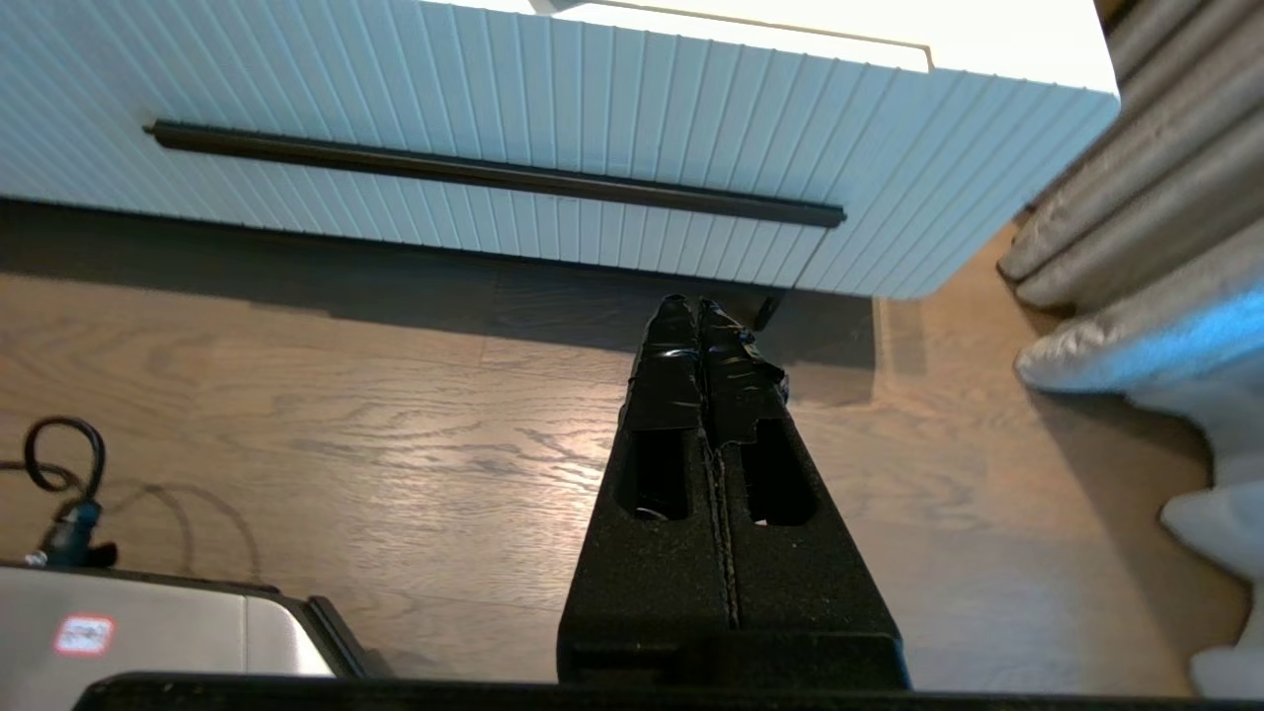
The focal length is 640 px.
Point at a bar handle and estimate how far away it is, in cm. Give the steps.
Location: (494, 176)
Opposite edges: (147, 132), (845, 219)
Apparent size = √((845 − 147)² + (219 − 132)²) = 703 px
Physical size ≈ 60.0 cm
Distance from the camera = focal length × physical size ÷ apparent size = 640 × 60.0 ÷ 703 = 54.6 cm
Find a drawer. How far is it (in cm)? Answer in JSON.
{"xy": [554, 118], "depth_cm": 49.2}
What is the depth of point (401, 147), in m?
0.54
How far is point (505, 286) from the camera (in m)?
0.81
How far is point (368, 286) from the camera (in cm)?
79.6
